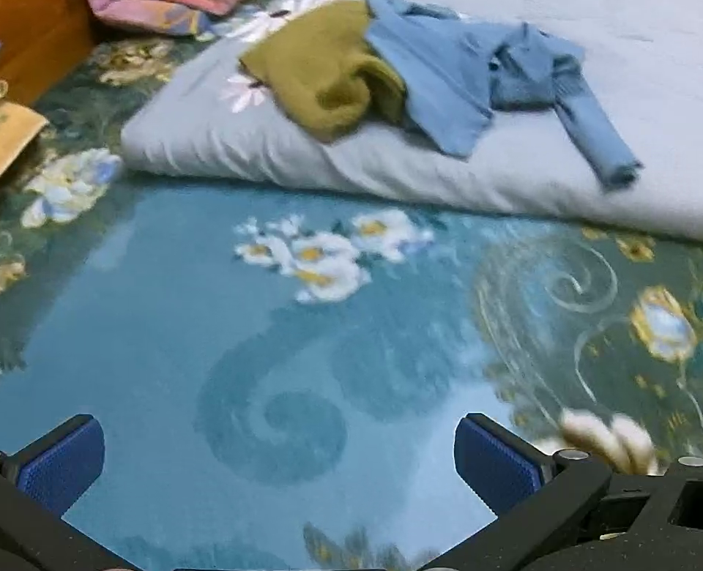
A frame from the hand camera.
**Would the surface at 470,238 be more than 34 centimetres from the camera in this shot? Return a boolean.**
true

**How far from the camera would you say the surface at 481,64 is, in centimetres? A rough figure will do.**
65 centimetres

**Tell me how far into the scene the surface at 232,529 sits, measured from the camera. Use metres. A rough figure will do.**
0.41 metres

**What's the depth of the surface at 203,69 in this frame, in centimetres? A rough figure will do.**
83 centimetres

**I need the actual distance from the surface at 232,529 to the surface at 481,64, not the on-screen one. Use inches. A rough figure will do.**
24 inches

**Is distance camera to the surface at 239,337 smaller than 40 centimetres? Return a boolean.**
false

